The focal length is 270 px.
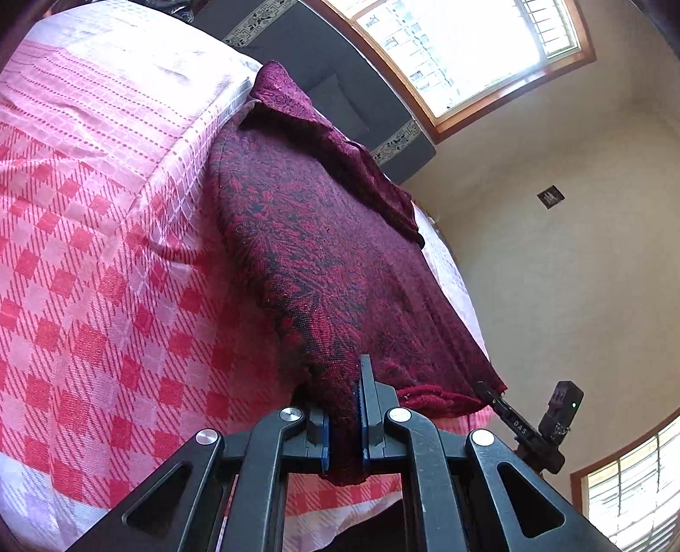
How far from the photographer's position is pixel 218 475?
0.056 meters

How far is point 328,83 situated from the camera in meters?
1.014

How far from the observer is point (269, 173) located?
20.6 centimetres

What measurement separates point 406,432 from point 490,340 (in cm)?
175.9

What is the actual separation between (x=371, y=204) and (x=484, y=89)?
1.807 m

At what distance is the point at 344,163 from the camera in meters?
0.356

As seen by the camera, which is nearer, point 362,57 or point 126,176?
point 126,176

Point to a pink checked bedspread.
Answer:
(90, 275)

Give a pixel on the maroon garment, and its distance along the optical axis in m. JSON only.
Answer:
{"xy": [315, 257], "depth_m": 0.167}

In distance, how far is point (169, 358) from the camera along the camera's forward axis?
3.86 inches

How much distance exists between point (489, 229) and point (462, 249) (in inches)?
10.24

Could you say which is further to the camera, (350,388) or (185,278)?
(185,278)

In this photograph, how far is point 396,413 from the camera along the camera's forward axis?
7.7 cm

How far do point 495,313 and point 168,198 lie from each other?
6.007 ft

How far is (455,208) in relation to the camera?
6.577 ft

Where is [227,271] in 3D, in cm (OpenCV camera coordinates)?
(-6.7, -0.3, 15.0)

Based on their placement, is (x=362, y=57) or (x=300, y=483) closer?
(x=300, y=483)

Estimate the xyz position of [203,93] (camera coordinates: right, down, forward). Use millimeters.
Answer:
(-153, -208, 226)

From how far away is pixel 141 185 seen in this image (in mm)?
123
